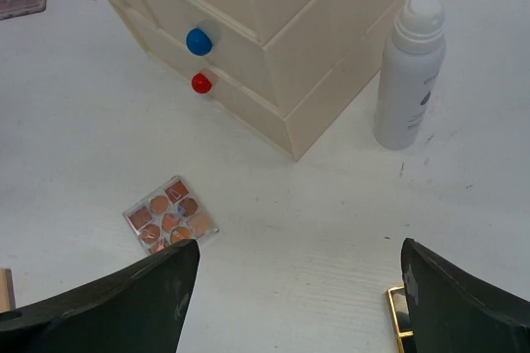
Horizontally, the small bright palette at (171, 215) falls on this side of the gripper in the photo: left
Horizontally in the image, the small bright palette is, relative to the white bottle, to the left.
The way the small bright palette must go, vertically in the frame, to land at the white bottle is up.
